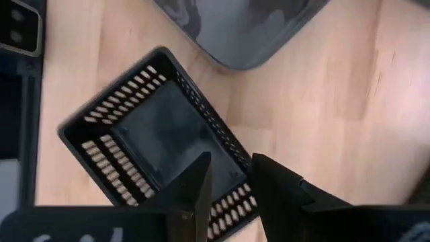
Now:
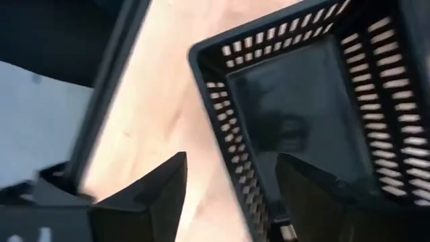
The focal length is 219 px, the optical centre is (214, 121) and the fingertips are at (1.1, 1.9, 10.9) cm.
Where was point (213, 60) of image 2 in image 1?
[86, 126]
